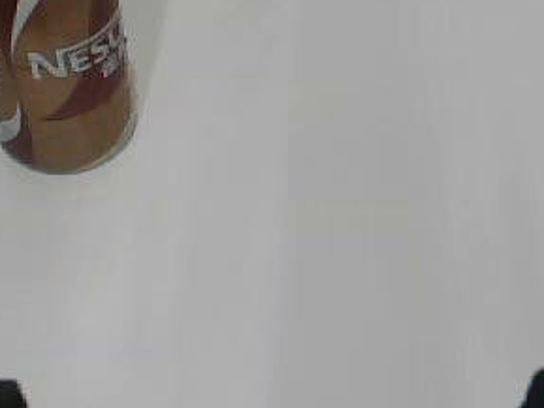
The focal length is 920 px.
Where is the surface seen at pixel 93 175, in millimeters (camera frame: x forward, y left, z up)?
(360, 69, 11)

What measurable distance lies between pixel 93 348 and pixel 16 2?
0.115 metres

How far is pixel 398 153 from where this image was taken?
368 mm

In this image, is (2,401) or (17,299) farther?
(17,299)

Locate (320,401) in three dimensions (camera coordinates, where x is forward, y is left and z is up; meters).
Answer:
(0.299, -0.016, -0.065)

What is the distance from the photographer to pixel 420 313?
32.0cm

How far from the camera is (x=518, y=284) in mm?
328

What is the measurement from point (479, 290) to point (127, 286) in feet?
0.411

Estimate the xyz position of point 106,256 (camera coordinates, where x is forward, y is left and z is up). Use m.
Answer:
(0.335, 0.060, -0.019)

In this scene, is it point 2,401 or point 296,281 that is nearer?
point 2,401

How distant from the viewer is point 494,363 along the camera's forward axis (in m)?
0.308

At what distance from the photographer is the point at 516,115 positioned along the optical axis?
1.250ft

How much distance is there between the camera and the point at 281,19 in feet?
1.368

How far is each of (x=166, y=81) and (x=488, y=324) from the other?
0.169 metres

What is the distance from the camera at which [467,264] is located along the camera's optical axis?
0.333 metres

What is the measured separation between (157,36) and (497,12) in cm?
15.3

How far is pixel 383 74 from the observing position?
39.6 cm

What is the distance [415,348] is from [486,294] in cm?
3.5

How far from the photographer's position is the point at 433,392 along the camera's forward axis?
0.988ft

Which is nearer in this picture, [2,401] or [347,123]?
[2,401]

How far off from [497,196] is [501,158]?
2.0cm
